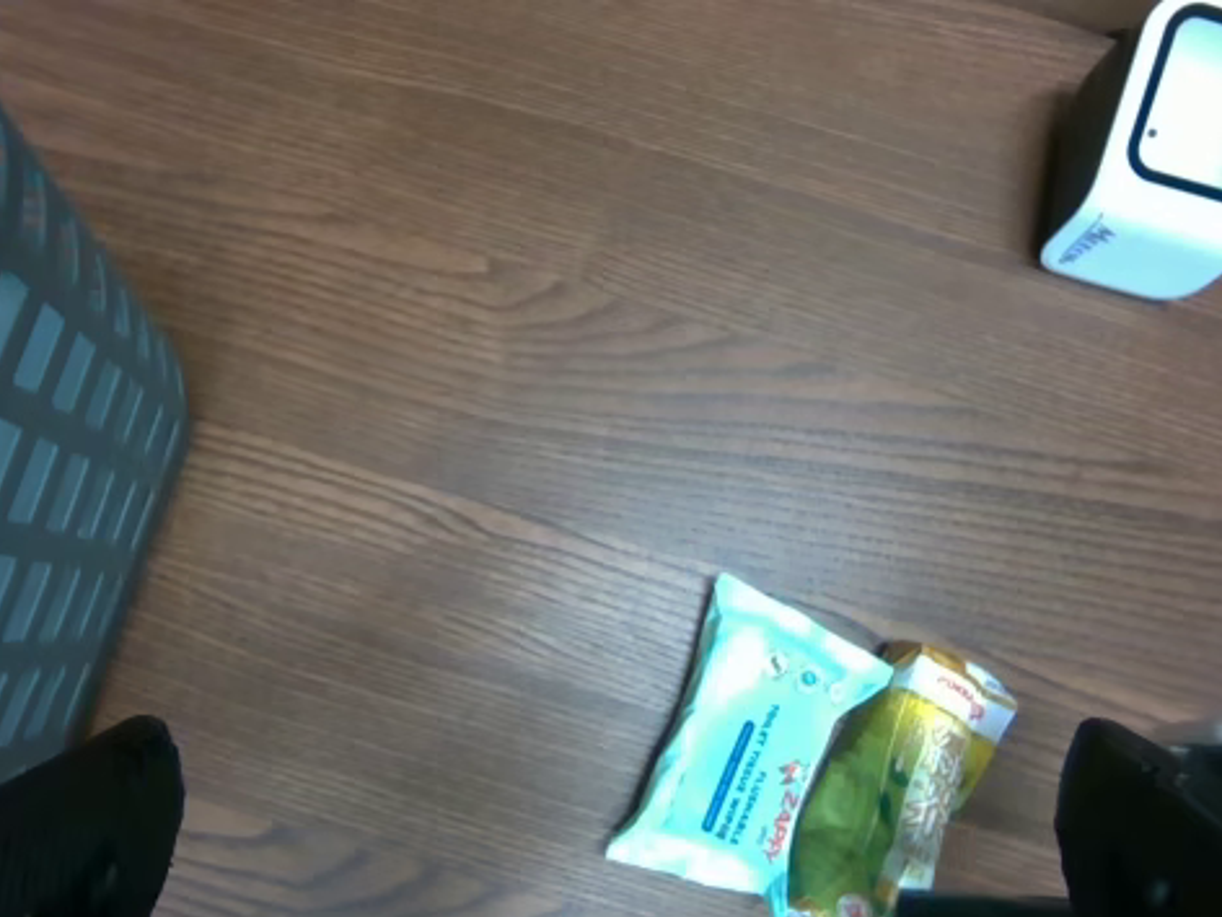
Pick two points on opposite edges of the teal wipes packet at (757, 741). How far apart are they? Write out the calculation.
Physical size ≈ 12.3 cm
Opposite edges: (701, 881), (807, 617)
Size in pixels = √((807 - 701)² + (881 - 617)²) = 284 px
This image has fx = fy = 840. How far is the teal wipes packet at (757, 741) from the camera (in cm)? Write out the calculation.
Depth = focal length × physical size / size in pixels = 840 × 12.3 / 284 = 36.4 cm
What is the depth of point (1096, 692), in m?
0.411
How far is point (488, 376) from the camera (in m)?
0.417
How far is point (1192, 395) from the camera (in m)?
0.451
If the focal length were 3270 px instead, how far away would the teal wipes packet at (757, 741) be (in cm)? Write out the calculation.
Depth = focal length × physical size / size in pixels = 3270 × 12.3 / 284 = 141.6 cm
